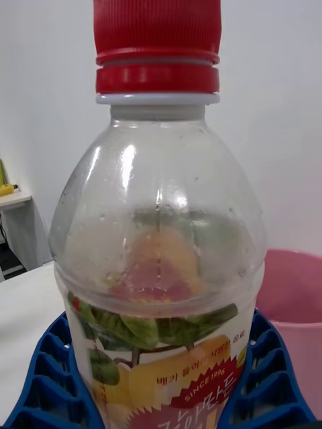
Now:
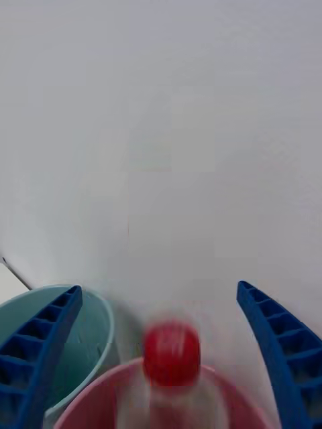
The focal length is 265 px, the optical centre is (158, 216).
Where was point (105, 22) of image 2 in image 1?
[237, 63]
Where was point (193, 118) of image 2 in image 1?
[287, 104]
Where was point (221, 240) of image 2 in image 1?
[301, 168]
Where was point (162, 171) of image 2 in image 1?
[265, 136]
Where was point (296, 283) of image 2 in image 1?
out of view
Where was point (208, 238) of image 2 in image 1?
[293, 169]
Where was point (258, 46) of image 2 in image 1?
out of view
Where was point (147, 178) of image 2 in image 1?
[254, 143]
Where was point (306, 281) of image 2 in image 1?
out of view
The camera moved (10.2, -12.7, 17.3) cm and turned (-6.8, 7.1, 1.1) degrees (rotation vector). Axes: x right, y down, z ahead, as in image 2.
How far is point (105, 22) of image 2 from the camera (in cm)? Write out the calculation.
Same point in image 1: (237, 63)
Lens distortion: too large to triangulate
Depth: about 18.7 cm
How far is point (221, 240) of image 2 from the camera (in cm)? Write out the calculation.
Same point in image 1: (301, 168)
Lens distortion: small
With the camera's turn undone = (301, 168) rotated by (6.8, -7.1, -1.1) degrees = (263, 136)
Disparity in y = 136 - 240 = -104 px
Pixels from centre = 136 - 216 = -80 px
Depth = (focal length * move down - pixels from centre * move ahead) / disparity = (265 * (-12.7) - (-80) * 17.3) / (-104) = (-3365.5 - (-1384)) / (-104) = -1981.5 / (-104) = 19.1 cm
